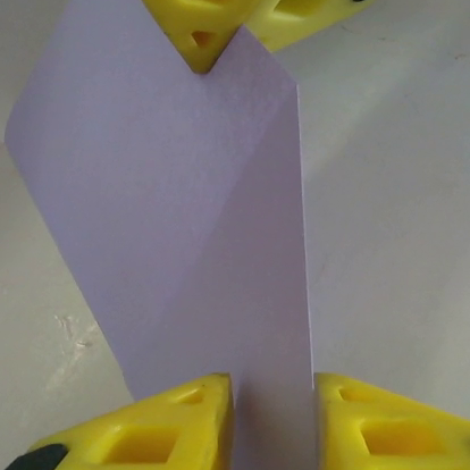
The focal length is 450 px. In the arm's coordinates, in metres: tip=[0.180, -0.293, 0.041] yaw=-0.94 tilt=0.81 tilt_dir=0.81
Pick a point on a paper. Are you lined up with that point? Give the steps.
Paper: pixel (161, 168)
Going straight down, the gripper lands at: (276, 395)
Error right in the picture ≈ -0.028 m
Error up in the picture ≈ 0.056 m
Picture right, in the arm's axes = (cos(yaw), sin(yaw)) = (cos(-0.94), sin(-0.94)) = (0.590, -0.808)
Picture up, in the arm's axes = (-sin(yaw), cos(yaw)) = (0.808, 0.590)
Move = error right × picture right + error up × picture up = -0.028 × (0.590, -0.808) + 0.056 × (0.808, 0.590) = (0.029, 0.056) m
New position = tip + move = (0.180, -0.293) + (0.029, 0.056) = (0.209, -0.237) m
Length of the move = √(0.029² + 0.056²) = 0.063 m
Lined up (within 0.02 m)? 0.063 ≥ 0.02, so no
